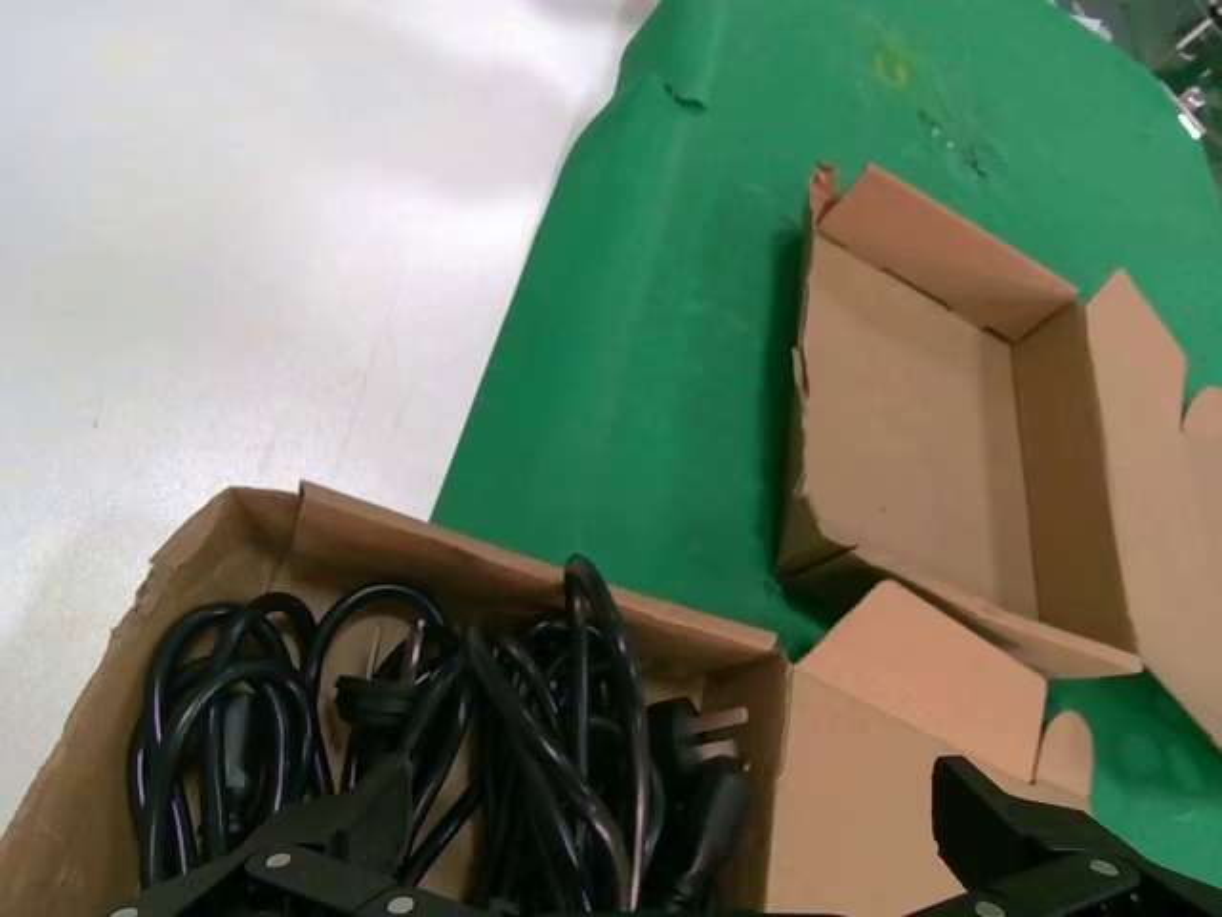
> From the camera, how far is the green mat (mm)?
358
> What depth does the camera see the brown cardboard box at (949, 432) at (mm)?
453
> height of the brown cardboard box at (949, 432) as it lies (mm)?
60
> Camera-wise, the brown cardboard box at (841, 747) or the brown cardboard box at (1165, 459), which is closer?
brown cardboard box at (841, 747)
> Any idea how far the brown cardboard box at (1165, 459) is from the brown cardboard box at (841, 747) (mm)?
383
